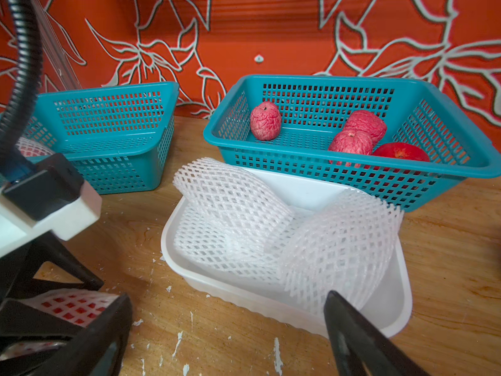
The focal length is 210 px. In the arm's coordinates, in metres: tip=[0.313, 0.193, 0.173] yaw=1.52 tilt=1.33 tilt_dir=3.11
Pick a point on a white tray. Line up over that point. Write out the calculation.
White tray: at (308, 193)
Spot straight below the gripper: below the image
Gap right in the image: about 0.098 m
Gap up in the image: about 0.174 m
Image right, in the arm's axes = (cos(yaw), sin(yaw)) = (cos(1.52), sin(1.52)) = (0.051, 0.999)
Image up, in the arm's axes = (-sin(yaw), cos(yaw)) = (-0.999, 0.051)
Move = gap right * image right + gap up * image up = 0.098 * (0.051, 0.999) + 0.174 * (-0.999, 0.051) = (-0.169, 0.107) m
Target = tip + move = (0.313, 0.193) + (-0.169, 0.107) = (0.144, 0.300) m
Distance to move = sqrt((-0.169)^2 + 0.107^2) = 0.200 m
Lined up already (within 0.02 m)? 0.200 >= 0.02, so no
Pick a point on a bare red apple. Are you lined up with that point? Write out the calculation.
Bare red apple: at (402, 150)
Spot straight below the gripper: below the image
Gap right in the image: about 0.244 m
Gap up in the image: about 0.227 m
Image right, in the arm's axes = (cos(yaw), sin(yaw)) = (cos(1.52), sin(1.52)) = (0.051, 0.999)
Image up, in the arm's axes = (-sin(yaw), cos(yaw)) = (-0.999, 0.051)
Move = gap right * image right + gap up * image up = 0.244 * (0.051, 0.999) + 0.227 * (-0.999, 0.051) = (-0.214, 0.255) m
Target = tip + move = (0.313, 0.193) + (-0.214, 0.255) = (0.099, 0.448) m
Distance to move = sqrt((-0.214)^2 + 0.255^2) = 0.333 m
Lined up (within 0.02 m)? 0.333 >= 0.02, so no
